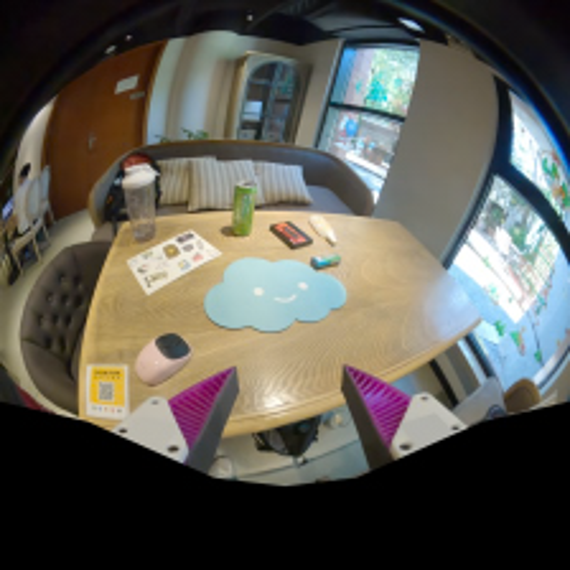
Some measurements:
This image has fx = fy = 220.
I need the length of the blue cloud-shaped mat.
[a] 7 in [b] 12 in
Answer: b
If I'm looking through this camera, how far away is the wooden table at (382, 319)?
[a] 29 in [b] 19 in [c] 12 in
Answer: b
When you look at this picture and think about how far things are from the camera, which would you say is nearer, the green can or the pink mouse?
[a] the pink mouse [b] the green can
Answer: a
